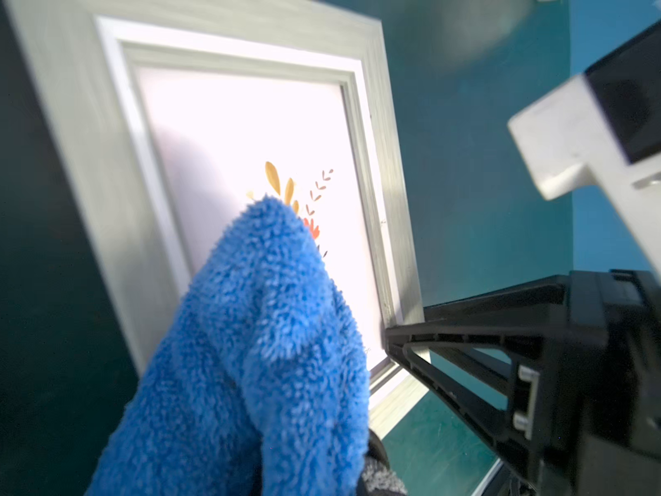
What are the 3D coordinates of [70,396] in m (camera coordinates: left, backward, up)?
(0.083, -0.080, -0.044)

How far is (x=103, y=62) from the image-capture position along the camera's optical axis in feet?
0.24

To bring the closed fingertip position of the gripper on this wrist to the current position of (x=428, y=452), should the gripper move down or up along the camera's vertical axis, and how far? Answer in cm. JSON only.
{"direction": "down", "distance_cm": 9.1}

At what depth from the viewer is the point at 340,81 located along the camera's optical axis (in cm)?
14.0

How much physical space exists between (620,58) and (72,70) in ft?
0.49

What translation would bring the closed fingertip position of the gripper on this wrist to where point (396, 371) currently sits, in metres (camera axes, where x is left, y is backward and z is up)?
(-0.046, -0.072, -0.015)

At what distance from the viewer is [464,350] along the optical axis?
133 mm

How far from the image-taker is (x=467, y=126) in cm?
24.0

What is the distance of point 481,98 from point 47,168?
0.29 meters

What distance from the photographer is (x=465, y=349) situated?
0.13 m

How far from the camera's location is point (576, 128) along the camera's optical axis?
0.09 m

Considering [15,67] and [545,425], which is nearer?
[15,67]

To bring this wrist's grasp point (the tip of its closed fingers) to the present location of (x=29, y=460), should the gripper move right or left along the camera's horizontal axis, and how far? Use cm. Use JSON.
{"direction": "left", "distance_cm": 8.3}

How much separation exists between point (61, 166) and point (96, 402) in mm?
72

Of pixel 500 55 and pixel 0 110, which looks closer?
pixel 0 110

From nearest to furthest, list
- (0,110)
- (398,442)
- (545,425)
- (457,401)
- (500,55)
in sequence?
1. (0,110)
2. (545,425)
3. (457,401)
4. (398,442)
5. (500,55)

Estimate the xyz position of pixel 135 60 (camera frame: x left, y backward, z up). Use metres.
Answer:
(0.061, -0.083, 0.054)

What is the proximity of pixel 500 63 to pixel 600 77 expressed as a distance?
233mm

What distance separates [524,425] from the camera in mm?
112

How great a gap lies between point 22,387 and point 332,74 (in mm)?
159

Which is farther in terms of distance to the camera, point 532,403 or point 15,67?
point 532,403

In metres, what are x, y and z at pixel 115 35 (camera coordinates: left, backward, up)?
(0.061, -0.075, 0.056)

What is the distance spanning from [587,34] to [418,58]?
0.36 metres

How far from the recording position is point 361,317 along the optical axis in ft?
0.51

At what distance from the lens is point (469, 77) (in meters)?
0.24

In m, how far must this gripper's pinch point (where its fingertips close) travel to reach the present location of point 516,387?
0.08

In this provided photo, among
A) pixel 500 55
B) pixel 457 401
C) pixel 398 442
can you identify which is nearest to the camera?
pixel 457 401
